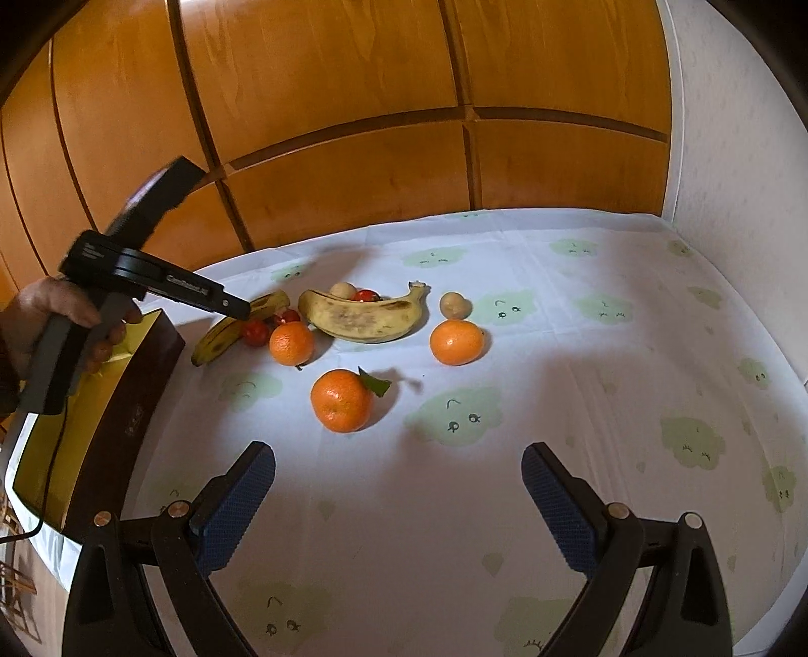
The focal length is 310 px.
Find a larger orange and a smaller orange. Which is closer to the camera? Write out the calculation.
Larger orange: at (341, 397), depth ≈ 18.7 cm
Smaller orange: at (455, 340), depth ≈ 21.9 cm
Comparison: 18.7 < 21.9
Closer: larger orange
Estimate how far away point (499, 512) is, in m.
0.152
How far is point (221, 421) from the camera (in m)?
0.230
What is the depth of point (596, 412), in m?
0.182
